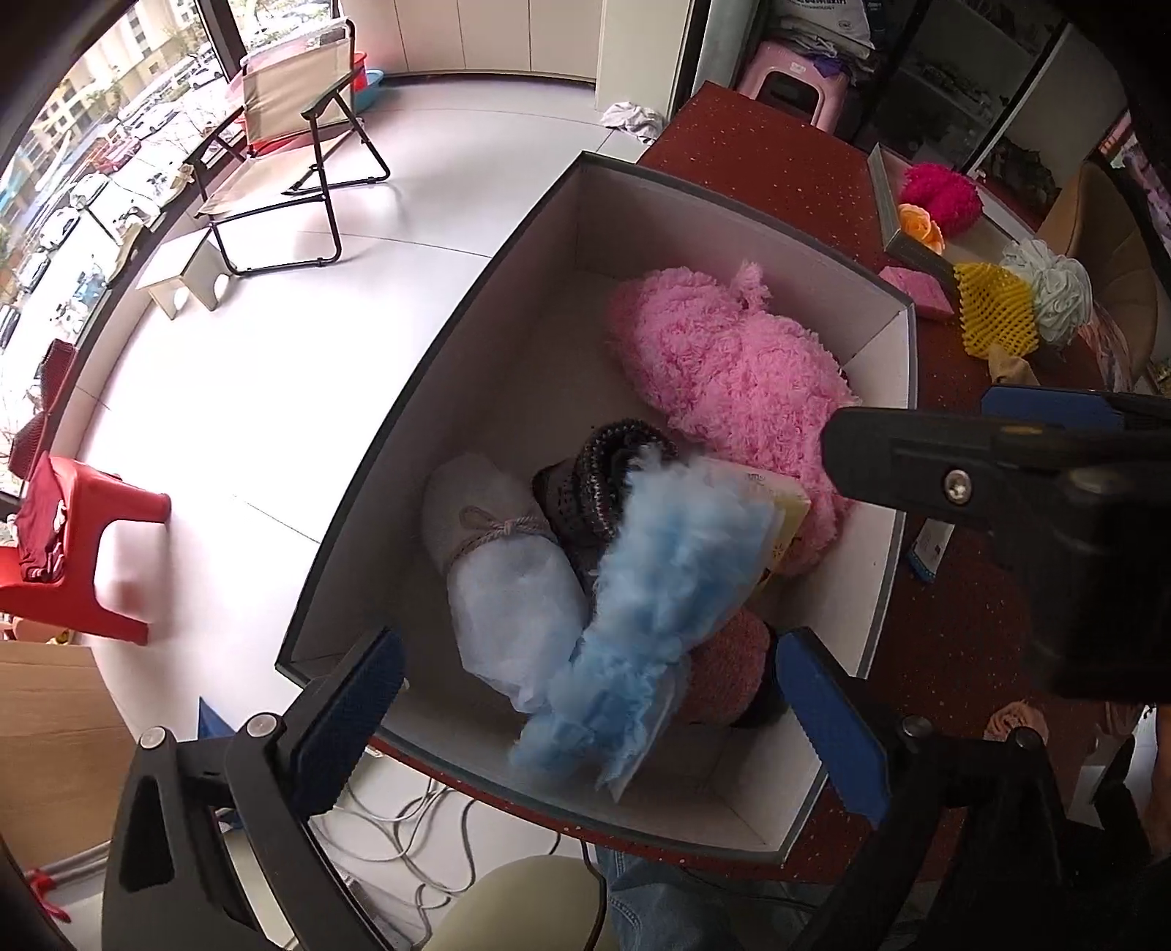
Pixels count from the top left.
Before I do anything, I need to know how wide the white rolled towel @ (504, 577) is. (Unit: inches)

Approximately 2.0in

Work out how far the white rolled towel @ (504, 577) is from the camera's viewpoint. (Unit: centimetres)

Approximately 16.2cm

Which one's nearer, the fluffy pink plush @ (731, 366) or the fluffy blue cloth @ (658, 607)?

The fluffy blue cloth

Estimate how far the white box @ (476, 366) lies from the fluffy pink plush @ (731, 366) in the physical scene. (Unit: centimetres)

Approximately 11.8cm

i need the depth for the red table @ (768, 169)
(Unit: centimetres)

Approximately 33.1cm

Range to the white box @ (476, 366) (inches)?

Approximately 7.9in

